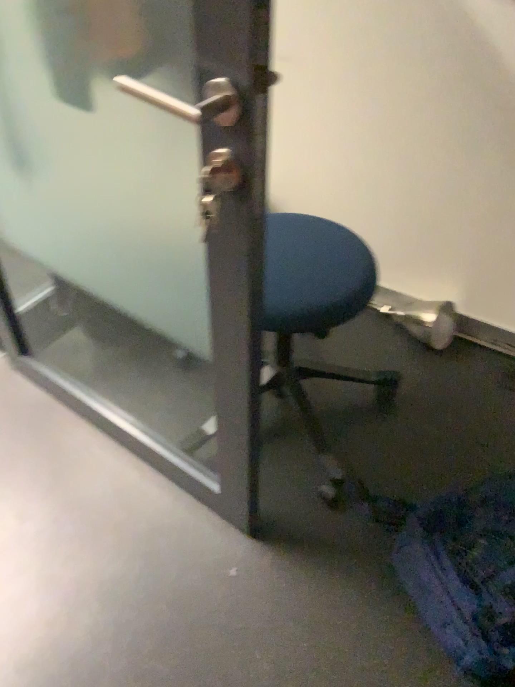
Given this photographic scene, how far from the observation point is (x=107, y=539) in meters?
1.36

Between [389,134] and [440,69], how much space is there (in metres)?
0.22

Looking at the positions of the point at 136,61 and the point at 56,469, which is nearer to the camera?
the point at 136,61

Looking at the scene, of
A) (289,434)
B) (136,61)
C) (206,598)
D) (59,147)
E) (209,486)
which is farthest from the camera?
(289,434)

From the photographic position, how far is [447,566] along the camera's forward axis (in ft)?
3.78

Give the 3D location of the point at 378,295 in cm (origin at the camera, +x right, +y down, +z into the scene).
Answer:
(42, -14, 198)

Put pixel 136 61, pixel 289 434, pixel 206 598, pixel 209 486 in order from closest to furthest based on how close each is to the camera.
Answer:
pixel 136 61, pixel 206 598, pixel 209 486, pixel 289 434

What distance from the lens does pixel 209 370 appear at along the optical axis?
1.11 meters

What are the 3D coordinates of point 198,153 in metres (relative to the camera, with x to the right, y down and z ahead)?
(-0.08, -0.24, 0.76)

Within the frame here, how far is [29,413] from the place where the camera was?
5.37 feet

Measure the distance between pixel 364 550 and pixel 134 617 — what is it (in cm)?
54

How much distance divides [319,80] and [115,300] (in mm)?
939

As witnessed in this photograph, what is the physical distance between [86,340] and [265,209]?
3.83 feet

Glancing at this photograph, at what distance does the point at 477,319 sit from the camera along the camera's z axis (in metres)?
1.84

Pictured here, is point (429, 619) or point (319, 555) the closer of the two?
point (429, 619)

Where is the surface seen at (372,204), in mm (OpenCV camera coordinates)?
(368, -417, 1811)

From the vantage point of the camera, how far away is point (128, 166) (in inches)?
36.8

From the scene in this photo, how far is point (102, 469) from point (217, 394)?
563mm

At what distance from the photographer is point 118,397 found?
1671 mm

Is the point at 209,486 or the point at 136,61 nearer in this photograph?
the point at 136,61

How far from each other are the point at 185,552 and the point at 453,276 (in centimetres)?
114

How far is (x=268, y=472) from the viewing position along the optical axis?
151 cm

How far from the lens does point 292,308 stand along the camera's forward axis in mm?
1197
